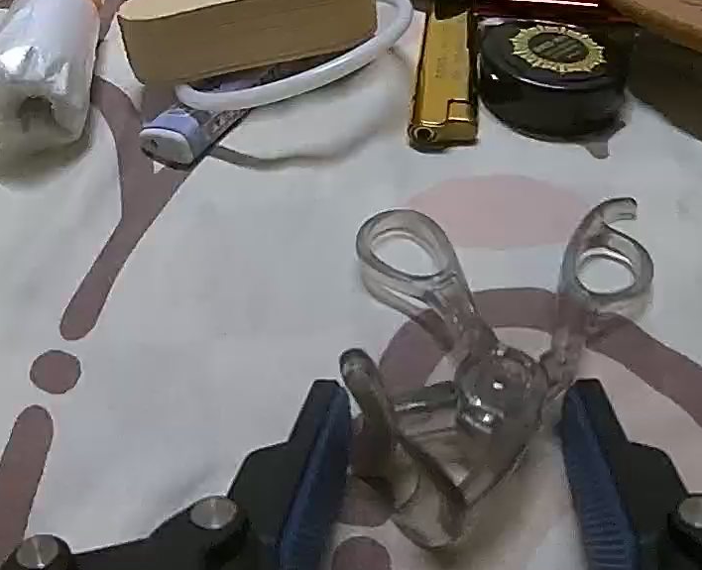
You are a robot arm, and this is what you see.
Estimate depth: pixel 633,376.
Approximately 122 millimeters.
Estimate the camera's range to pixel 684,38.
Approximately 152 millimeters.
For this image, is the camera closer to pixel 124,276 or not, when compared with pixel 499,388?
No.
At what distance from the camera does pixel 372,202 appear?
Approximately 161 millimeters.
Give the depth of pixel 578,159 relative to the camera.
Approximately 165 millimeters.
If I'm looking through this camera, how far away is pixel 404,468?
Approximately 113 millimeters.
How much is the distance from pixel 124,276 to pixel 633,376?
Approximately 125 millimeters.
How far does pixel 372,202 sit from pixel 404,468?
Approximately 75 millimeters.
